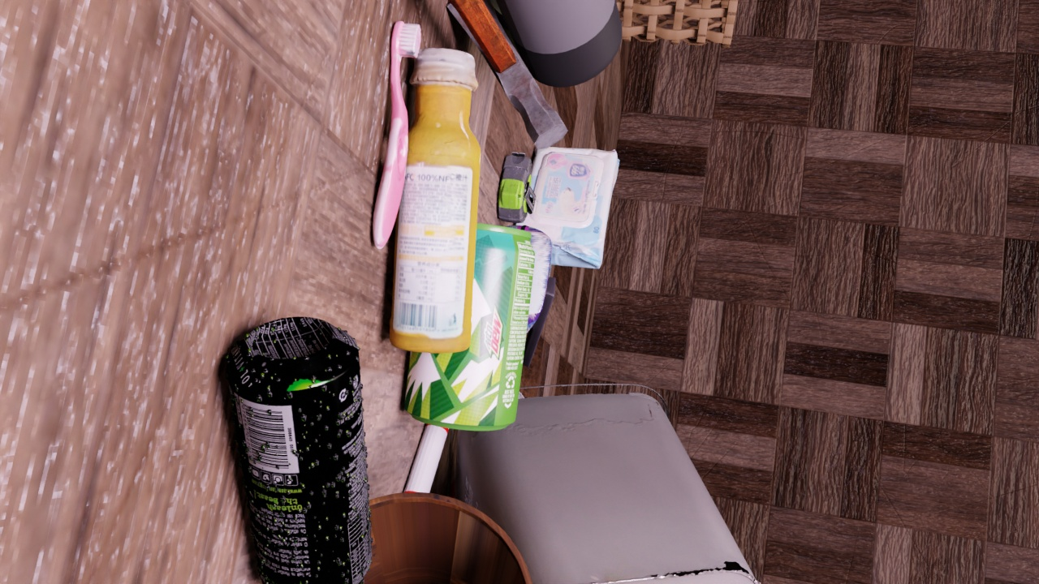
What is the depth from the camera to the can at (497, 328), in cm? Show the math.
Edge pixels: (486, 224), (459, 430)
True size parallel to the image plane ≈ 15.3 cm
Size in the image = √((486 - 459)² + (430 - 224)²) = 208 px
Focal length ≈ 740 px
Distance = focal length · true size / size in the image = 740 · 15.3 / 208 = 54.4 cm
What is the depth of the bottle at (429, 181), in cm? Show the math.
Edge pixels: (446, 49), (429, 352)
True size parallel to the image plane ≈ 19.4 cm
Size in the image = √((446 - 429)² + (352 - 49)²) = 303 px
Distance = focal length · true size / size in the image = 740 · 19.4 / 303 = 47.4 cm
